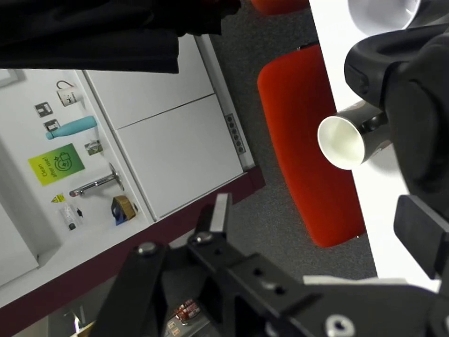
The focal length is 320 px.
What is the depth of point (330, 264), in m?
2.12
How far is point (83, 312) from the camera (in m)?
4.37
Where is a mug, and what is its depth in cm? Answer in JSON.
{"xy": [69, 94], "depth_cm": 192.2}
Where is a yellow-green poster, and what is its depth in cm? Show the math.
Position in the image: (55, 164)
Edge pixels: (51, 151), (62, 178)
Size in the image = sqrt((62 - 51)^2 + (178 - 151)^2) = 29 px
True size: about 19.2 cm
Distance = focal length * true size / size in the image = 320 * 19.2 / 29 = 211.9 cm
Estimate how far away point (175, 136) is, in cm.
202.3
